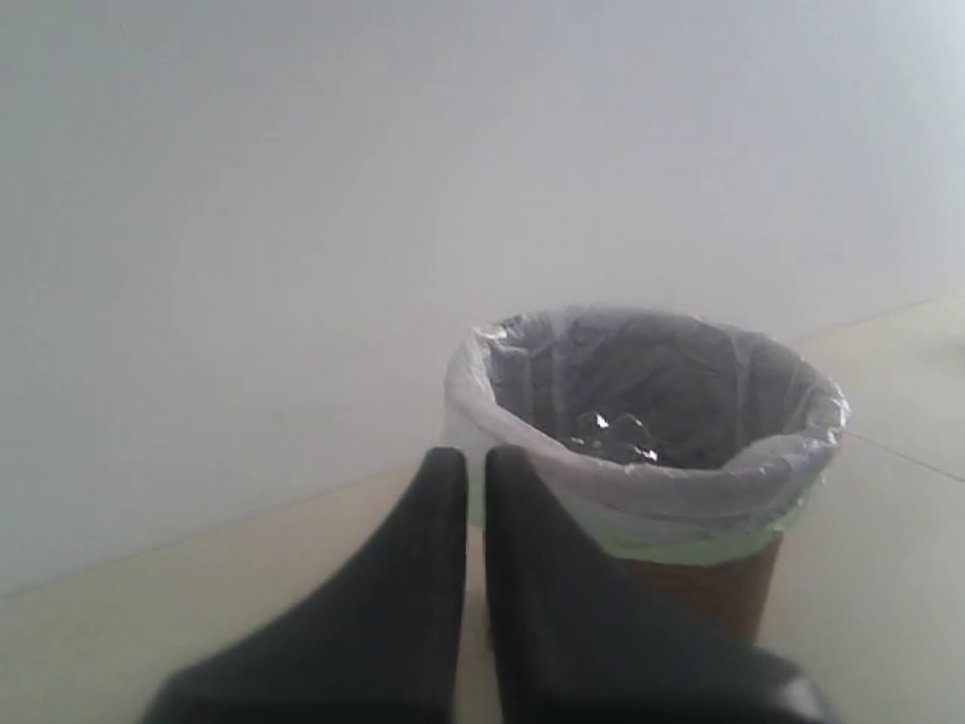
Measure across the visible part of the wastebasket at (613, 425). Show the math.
Real span ≈ 23.8 cm
Endpoints: (452, 356), (802, 507)
Apparent span = √((802 - 452)² + (507 - 356)²) = 381 px
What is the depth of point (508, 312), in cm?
84.6
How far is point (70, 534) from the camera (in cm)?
66.4
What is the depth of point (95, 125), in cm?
56.0
